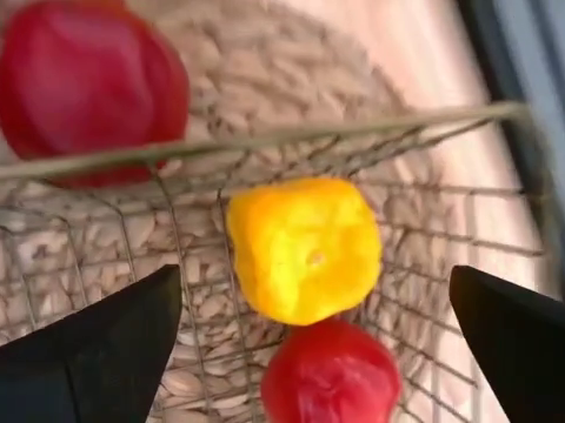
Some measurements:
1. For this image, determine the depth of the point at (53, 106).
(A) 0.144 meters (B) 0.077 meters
A
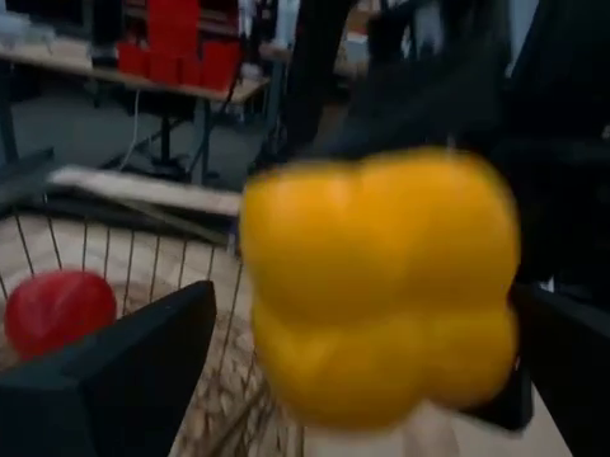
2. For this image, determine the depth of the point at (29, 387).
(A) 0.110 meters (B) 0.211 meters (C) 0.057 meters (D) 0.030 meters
C
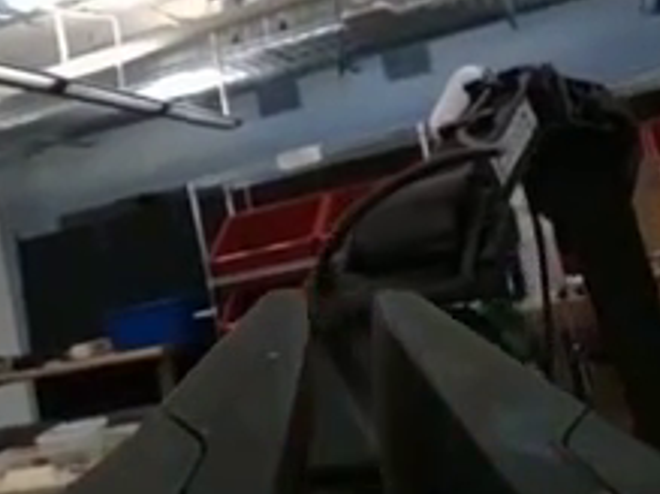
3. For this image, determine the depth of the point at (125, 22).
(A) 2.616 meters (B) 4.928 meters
B
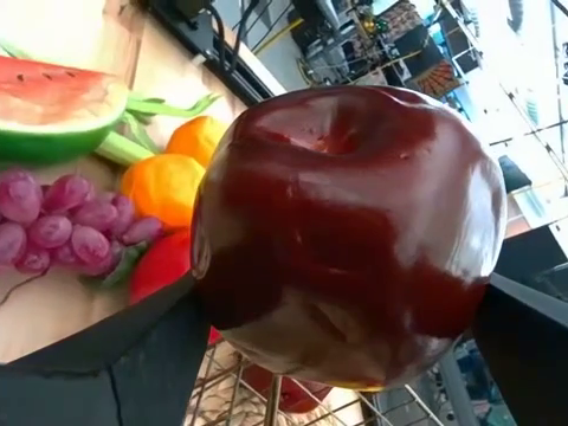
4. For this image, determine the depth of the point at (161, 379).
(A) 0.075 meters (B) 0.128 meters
A
